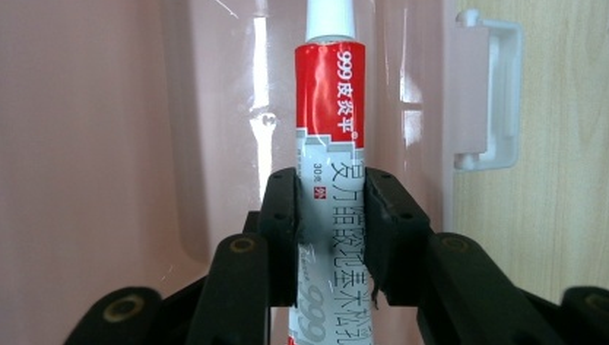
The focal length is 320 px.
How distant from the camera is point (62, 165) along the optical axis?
0.144m

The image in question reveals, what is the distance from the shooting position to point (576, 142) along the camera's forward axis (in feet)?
0.643

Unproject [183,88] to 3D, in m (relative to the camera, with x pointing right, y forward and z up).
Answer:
(-0.084, 0.219, 0.058)

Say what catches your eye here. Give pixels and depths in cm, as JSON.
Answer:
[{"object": "red-and-white ointment tube", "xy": [329, 105], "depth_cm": 9.3}]

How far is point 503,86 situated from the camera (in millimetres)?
102

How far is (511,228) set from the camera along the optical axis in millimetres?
208

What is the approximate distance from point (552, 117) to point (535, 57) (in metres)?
0.039

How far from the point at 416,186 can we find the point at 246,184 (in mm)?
116

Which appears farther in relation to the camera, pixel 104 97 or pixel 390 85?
pixel 390 85

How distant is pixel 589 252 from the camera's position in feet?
0.669

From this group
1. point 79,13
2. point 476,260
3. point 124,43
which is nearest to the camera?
point 476,260

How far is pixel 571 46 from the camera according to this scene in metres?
0.190

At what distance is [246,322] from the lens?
0.164 feet

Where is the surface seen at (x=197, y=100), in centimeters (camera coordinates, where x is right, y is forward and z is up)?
(-7.4, 21.9, 5.0)

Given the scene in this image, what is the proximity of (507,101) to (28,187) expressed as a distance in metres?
0.185

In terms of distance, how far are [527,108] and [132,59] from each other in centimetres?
24.6

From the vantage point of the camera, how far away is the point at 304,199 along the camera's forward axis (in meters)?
0.098
